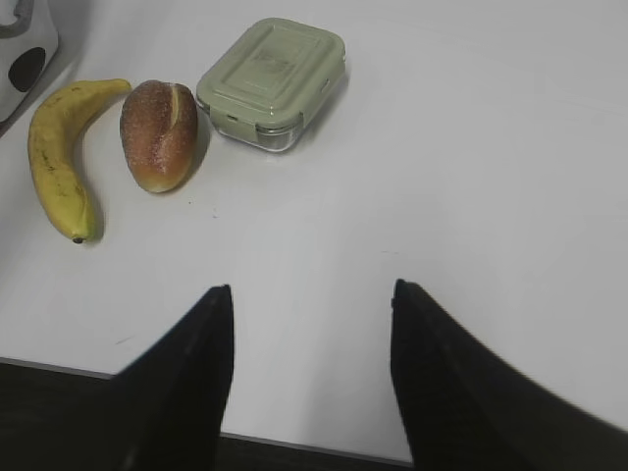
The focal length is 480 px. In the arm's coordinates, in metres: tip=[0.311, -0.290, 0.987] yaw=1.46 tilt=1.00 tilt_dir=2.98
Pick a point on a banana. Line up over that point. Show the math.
Banana: pixel (54, 158)
Going straight down, the gripper lands at: (278, 450)
Offset right in the picture ≈ -0.195 m
Offset up in the picture ≈ 0.223 m
Picture right, in the arm's axes = (cos(yaw), sin(yaw)) = (cos(1.46), sin(1.46)) = (0.111, 0.994)
Picture up, in the arm's axes = (-sin(yaw), cos(yaw)) = (-0.994, 0.111)
Move = offset right * picture right + offset up * picture up = -0.195 * (0.111, 0.994) + 0.223 * (-0.994, 0.111) = (-0.243, -0.169) m
Target = tip + move = (0.311, -0.290) + (-0.243, -0.169) = (0.068, -0.459) m
Distance to move = sqrt((-0.243)^2 + (-0.169)^2) = 0.296 m
Lined up before moving (within 0.02 m)? 0.296 >= 0.02, so no
